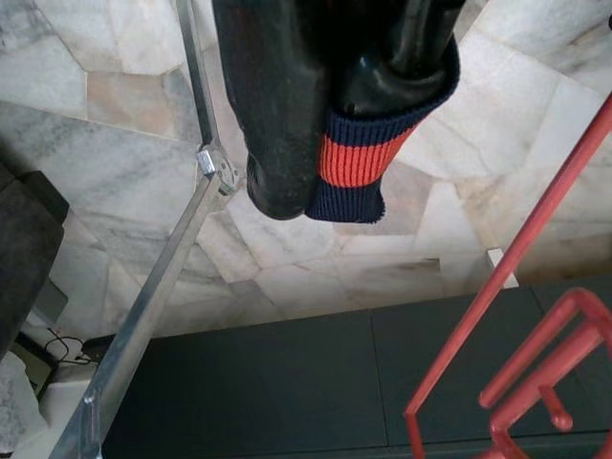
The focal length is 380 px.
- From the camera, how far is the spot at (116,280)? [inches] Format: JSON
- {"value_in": 47.7}
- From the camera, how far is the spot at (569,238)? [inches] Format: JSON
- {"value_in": 41.1}
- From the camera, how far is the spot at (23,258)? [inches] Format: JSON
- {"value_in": 33.0}
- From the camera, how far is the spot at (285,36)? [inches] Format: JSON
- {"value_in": 3.2}
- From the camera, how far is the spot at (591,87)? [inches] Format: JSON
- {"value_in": 30.4}
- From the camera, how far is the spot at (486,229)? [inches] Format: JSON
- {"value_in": 40.5}
